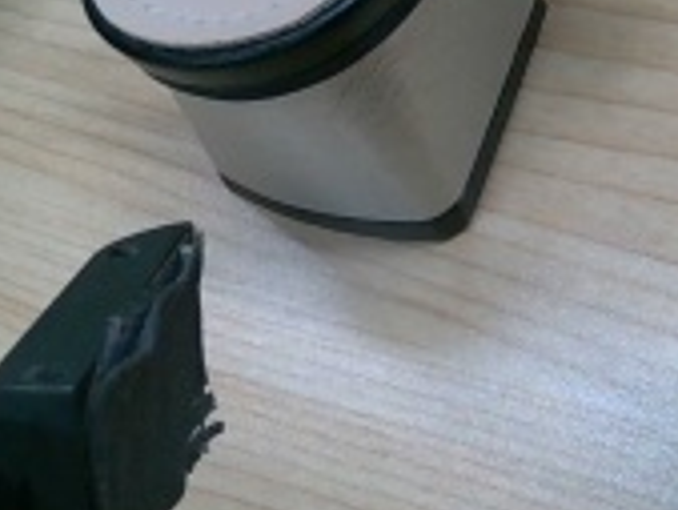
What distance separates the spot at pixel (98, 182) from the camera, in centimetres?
It's about 17.9 centimetres away.
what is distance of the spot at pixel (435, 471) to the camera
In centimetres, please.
The camera is 12.8 centimetres from the spot at pixel (435, 471).
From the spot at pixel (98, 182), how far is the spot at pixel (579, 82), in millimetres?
Just about 97 millimetres.
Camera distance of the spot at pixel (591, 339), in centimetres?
The depth is 12.9 centimetres.
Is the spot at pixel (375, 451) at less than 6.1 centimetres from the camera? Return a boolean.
false
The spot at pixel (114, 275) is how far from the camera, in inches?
It's 3.4 inches away.
